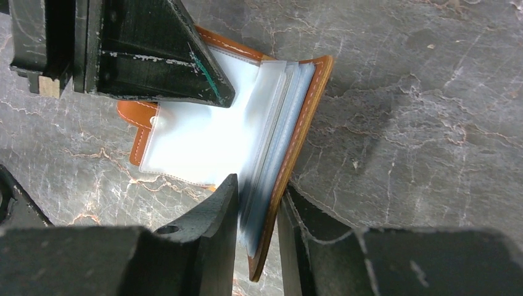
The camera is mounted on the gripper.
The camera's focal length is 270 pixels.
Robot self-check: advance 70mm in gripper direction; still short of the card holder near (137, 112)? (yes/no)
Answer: No.
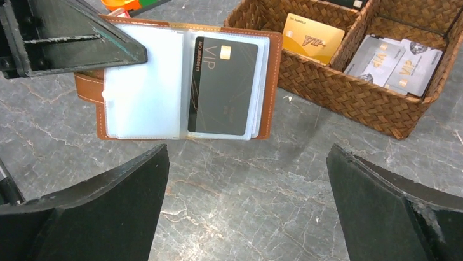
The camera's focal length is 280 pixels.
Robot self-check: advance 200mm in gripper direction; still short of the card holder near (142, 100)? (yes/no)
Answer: No.
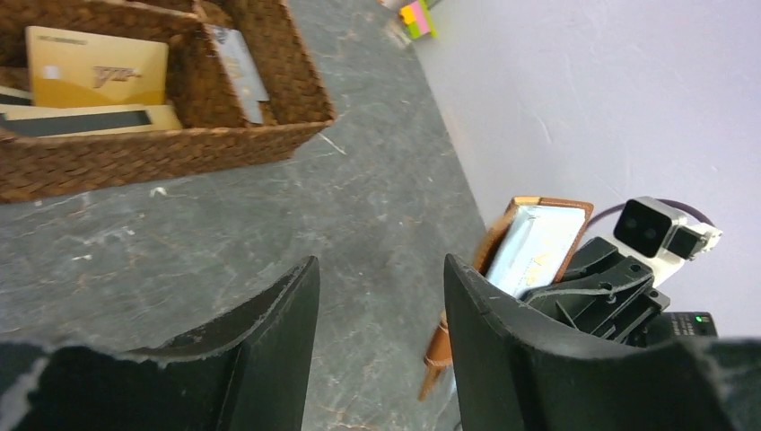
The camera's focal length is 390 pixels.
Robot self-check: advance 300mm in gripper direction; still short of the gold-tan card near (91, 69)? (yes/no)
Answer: No.
